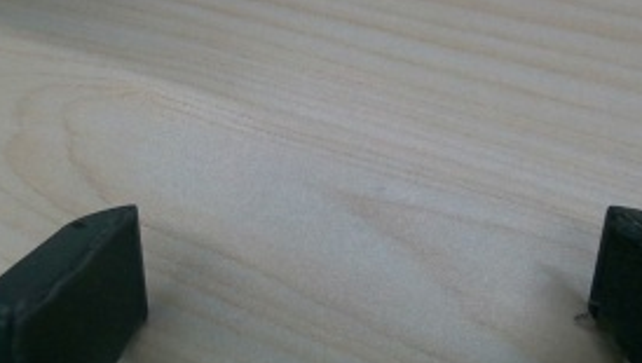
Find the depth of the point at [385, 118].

Around 122 millimeters.

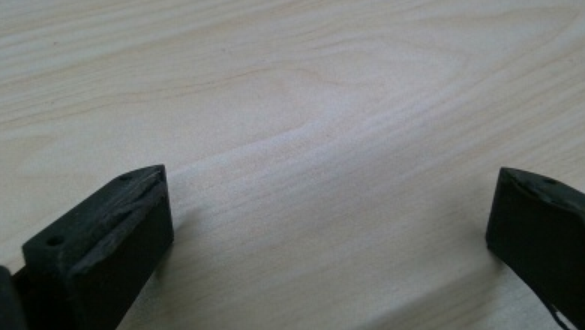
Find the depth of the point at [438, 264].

Around 96 millimeters.

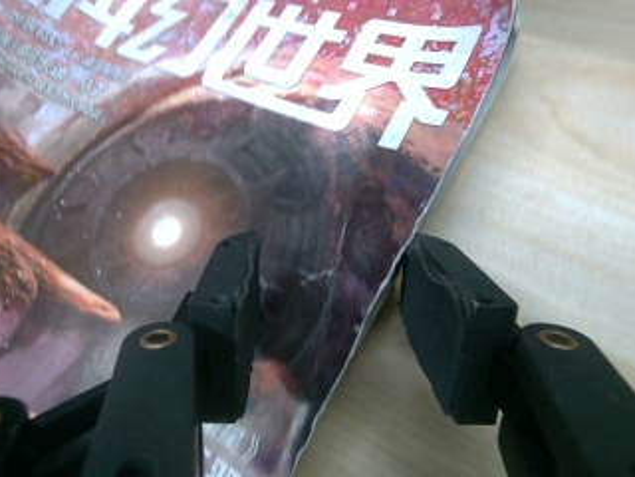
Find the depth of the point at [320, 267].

Around 98 millimeters.

